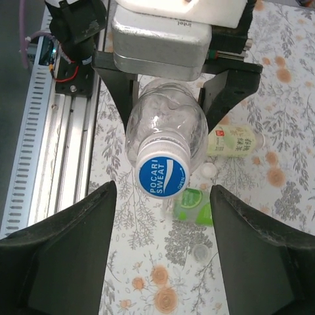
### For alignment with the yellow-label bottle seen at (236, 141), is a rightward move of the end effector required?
yes

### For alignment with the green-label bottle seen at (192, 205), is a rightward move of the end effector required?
yes

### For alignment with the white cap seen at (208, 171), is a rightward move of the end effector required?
yes

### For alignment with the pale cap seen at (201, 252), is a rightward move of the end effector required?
yes

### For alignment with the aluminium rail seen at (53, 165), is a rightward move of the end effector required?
no

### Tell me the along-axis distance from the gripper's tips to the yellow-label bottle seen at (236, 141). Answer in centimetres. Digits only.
25.7

